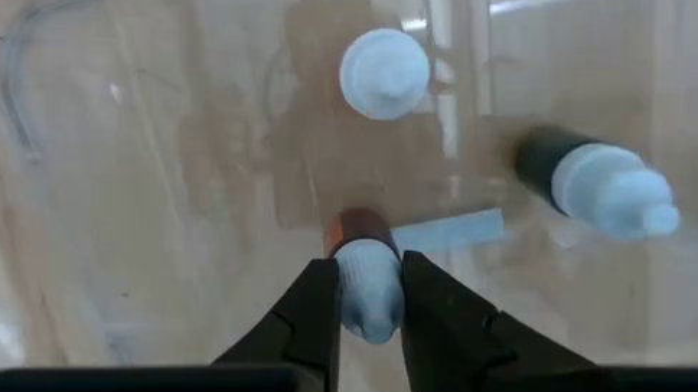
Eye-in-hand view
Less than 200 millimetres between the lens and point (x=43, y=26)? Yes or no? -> Yes
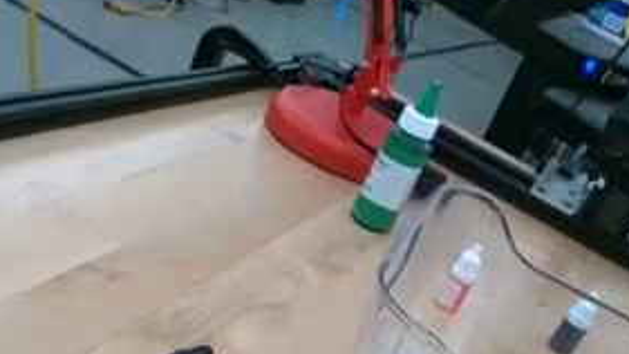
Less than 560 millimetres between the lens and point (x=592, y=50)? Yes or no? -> No
